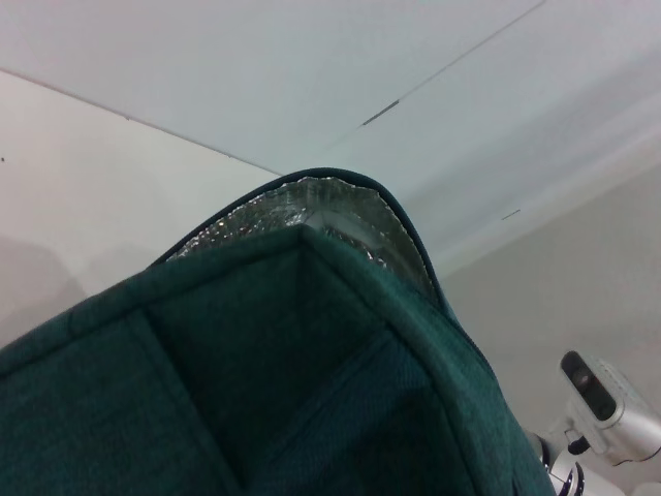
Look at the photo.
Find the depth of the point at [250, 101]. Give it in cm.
About 51.4 centimetres
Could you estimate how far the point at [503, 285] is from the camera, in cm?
About 160.8 centimetres
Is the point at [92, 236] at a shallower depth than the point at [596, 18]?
Yes
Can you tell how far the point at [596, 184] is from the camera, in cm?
About 137.8 centimetres
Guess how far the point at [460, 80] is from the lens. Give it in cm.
About 63.4 centimetres
